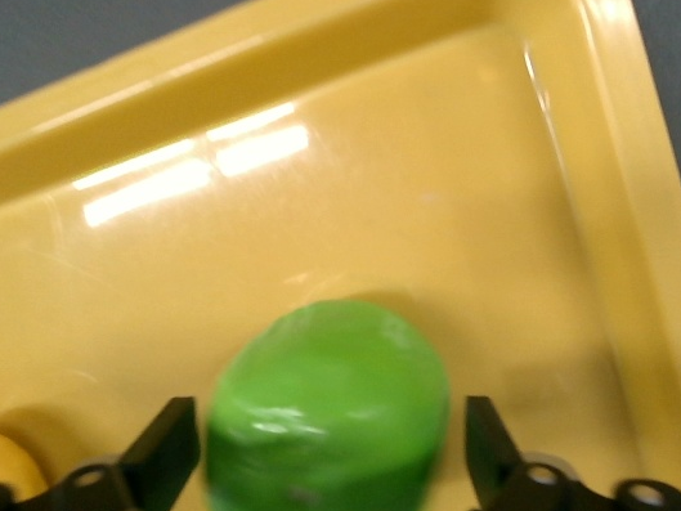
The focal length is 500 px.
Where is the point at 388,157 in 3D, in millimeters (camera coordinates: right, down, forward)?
(17, -34, 174)

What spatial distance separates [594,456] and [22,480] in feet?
0.696

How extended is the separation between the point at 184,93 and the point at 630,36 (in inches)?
5.32

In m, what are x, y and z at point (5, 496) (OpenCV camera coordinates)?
(-0.069, 0.049, 0.104)

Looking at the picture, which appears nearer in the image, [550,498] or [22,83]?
[550,498]

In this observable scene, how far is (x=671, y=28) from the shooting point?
154 millimetres

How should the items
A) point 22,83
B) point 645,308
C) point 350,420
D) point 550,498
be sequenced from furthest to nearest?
point 22,83
point 645,308
point 350,420
point 550,498

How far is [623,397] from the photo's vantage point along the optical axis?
0.171 metres

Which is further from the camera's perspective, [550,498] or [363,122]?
[363,122]

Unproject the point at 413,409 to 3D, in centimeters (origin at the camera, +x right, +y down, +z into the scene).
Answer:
(2.0, 4.1, 13.3)

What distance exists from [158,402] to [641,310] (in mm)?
179

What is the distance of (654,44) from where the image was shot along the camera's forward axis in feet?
0.510

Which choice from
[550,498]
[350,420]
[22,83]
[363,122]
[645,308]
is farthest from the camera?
[22,83]

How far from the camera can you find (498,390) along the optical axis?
17.7 cm

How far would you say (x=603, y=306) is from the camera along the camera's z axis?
0.551 ft

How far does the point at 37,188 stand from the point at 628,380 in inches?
9.12

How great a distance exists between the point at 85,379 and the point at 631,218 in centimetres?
21.0

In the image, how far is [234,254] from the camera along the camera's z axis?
189mm

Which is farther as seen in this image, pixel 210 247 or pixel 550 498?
pixel 210 247

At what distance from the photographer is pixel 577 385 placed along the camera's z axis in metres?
0.172

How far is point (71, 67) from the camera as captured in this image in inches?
7.61

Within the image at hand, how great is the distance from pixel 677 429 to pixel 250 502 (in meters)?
0.130

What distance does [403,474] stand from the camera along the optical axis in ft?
0.433
